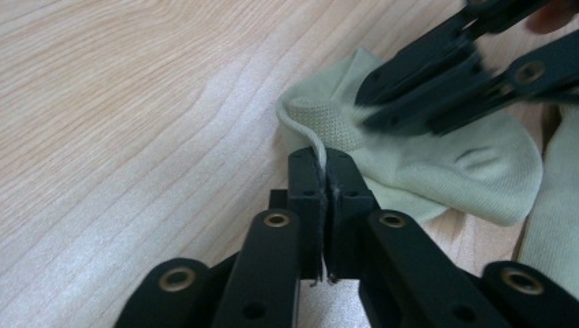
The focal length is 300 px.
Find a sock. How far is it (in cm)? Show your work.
Location: (469, 170)
Endpoints: (287, 90), (533, 200)
Apparent span = √((533 − 287)² + (200 − 90)²) = 269 px
Actual span ≈ 9.4 cm
Distance from the camera = focal length × actual span ÷ apparent span = 300 × 9.4 ÷ 269 = 10.5 cm
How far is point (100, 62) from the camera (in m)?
0.123
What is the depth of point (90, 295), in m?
0.091
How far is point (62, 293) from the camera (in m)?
0.090
